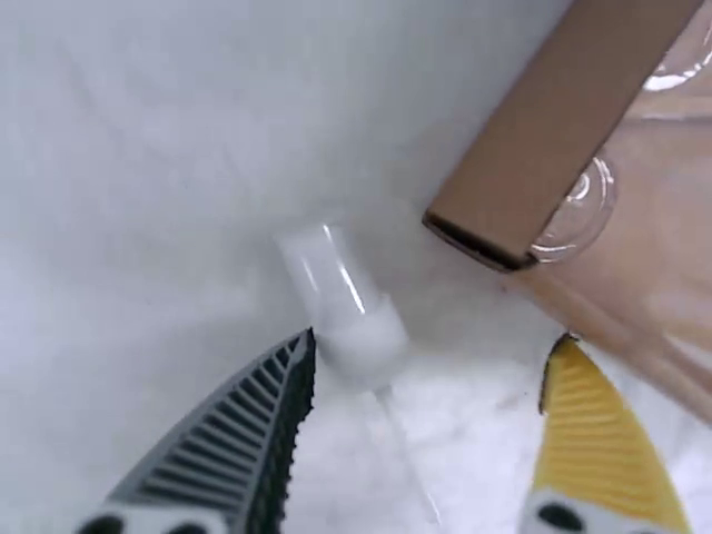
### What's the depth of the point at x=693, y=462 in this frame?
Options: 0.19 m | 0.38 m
0.19 m

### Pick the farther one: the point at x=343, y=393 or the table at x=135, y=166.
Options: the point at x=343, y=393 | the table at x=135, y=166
the point at x=343, y=393

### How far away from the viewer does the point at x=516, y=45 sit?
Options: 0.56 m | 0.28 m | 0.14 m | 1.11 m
0.14 m

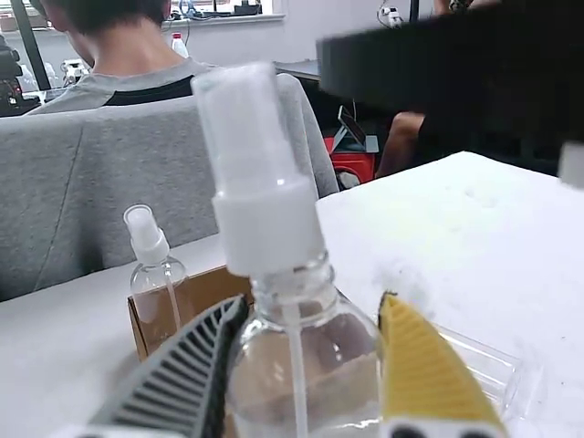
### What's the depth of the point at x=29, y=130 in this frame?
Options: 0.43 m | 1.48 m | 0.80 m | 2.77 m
0.43 m

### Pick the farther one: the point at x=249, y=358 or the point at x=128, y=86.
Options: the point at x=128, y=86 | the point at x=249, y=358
the point at x=128, y=86

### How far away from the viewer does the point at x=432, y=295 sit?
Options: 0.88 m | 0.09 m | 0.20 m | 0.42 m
0.42 m

